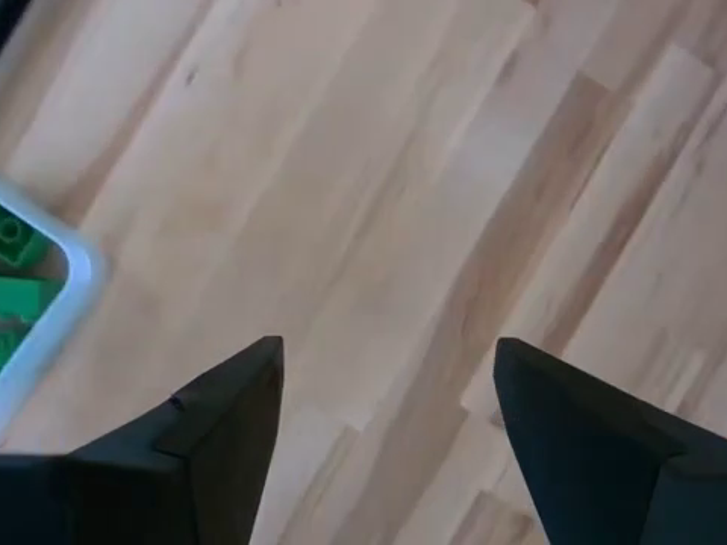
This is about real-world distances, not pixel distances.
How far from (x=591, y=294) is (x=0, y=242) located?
0.373 m

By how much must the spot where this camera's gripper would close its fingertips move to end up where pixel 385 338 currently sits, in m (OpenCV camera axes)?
(0.006, 0.023, 0.209)

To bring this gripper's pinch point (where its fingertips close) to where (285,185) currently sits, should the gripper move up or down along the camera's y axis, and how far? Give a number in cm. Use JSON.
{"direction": "up", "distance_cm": 7.6}

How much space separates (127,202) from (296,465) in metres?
0.200

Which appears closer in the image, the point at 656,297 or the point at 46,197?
the point at 46,197

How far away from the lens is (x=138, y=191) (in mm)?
307

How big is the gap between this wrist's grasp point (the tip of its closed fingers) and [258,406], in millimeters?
36

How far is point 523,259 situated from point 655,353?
0.364 ft

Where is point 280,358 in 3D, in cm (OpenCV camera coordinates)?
(-1.8, 1.9, 10.7)

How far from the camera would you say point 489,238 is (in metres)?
0.323

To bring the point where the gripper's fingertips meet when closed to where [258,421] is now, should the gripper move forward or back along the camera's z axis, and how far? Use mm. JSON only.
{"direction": "back", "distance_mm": 24}

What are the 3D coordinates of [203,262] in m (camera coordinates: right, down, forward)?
(-0.102, -0.006, 0.310)

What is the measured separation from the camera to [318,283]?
1.035ft

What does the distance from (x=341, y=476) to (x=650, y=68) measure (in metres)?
0.338

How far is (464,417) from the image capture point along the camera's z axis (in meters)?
0.323

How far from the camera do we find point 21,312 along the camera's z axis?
27.6cm

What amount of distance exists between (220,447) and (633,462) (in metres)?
0.055

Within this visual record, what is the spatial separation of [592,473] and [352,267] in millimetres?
250

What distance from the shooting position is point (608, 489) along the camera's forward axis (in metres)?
0.069

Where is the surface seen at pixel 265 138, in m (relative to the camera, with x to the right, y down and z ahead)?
(-0.062, -0.085, 0.312)

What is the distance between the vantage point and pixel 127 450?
0.058 meters

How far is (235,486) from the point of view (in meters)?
0.074

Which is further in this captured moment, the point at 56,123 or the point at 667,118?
the point at 667,118

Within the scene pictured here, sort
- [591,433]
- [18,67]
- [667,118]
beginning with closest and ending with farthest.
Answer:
[591,433] → [18,67] → [667,118]

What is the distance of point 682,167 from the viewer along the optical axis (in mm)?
330

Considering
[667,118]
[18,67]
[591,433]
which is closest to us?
[591,433]
